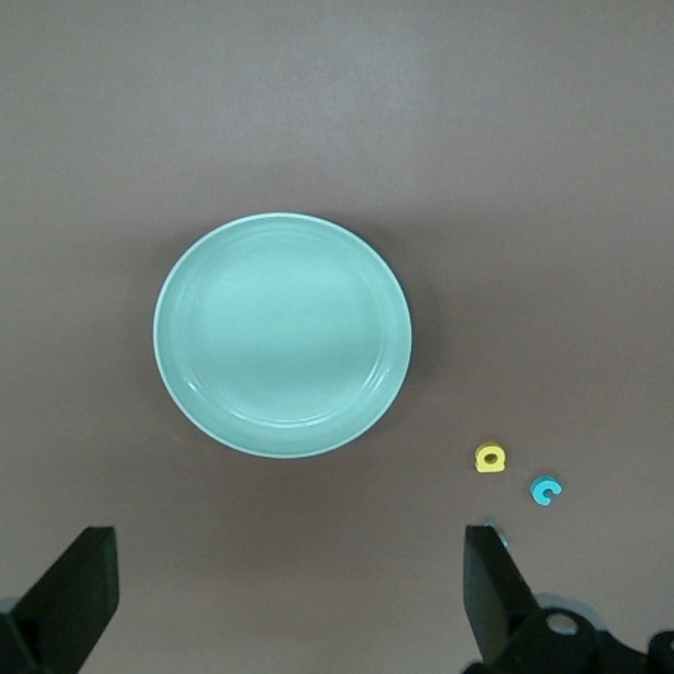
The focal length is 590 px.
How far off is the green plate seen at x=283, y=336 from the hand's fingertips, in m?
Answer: 0.316
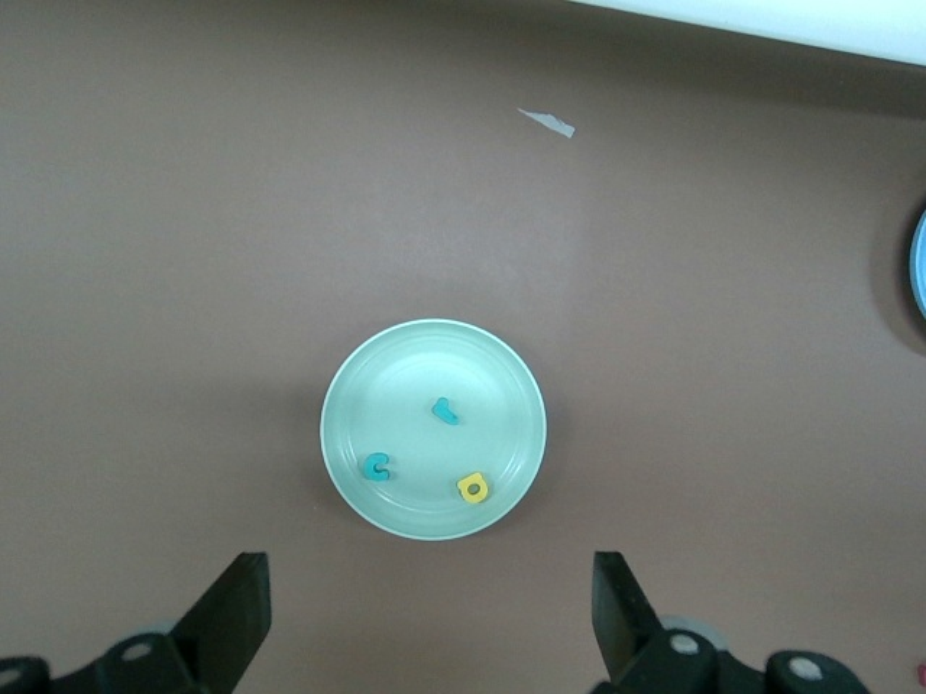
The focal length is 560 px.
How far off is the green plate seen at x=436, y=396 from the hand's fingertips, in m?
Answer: 0.350
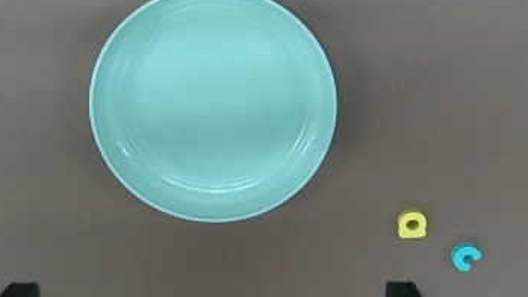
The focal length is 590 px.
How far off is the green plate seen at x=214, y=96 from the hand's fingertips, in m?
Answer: 0.331
